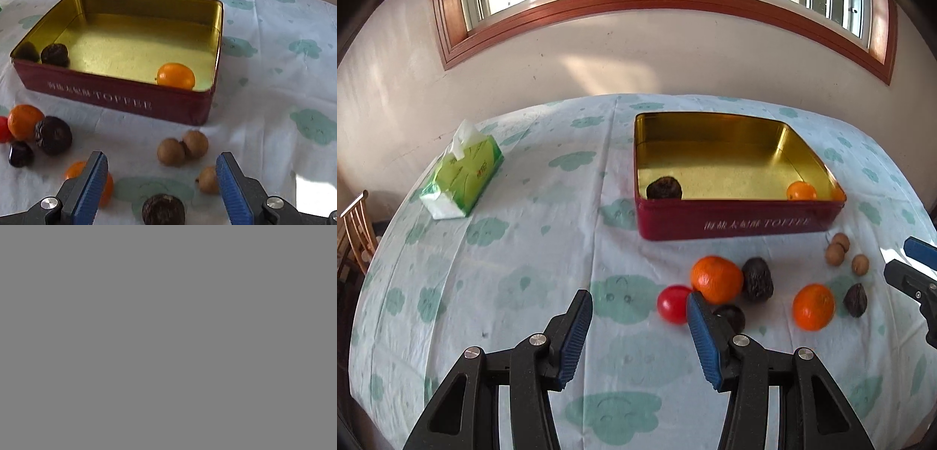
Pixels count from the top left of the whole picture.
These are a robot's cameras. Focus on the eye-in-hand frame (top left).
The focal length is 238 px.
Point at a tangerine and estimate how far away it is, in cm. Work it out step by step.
Position in the image: (175, 76)
Edge pixels: (157, 72), (195, 79)
Size in the image = √((195 − 157)² + (79 − 72)²) = 39 px
Actual size ≈ 3.9 cm
Depth = focal length × actual size / size in the image = 238 × 3.9 / 39 = 23.8 cm
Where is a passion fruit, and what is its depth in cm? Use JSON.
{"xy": [55, 55], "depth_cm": 27.8}
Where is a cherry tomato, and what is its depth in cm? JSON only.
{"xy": [0, 128], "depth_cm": 20.5}
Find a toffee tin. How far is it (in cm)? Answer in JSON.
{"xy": [120, 100], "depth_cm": 23.2}
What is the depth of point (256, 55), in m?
0.300
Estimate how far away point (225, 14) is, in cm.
36.5
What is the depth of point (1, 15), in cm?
40.4
